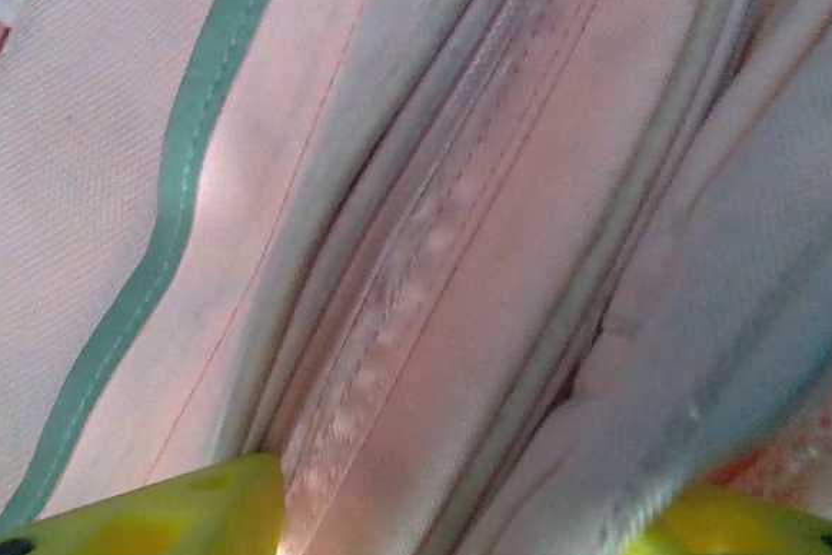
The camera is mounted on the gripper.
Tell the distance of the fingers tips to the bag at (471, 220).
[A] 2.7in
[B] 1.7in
[B]

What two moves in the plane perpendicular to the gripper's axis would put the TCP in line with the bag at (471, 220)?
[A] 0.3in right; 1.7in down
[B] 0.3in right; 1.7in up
[B]

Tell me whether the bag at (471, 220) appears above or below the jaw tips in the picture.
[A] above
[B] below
[A]

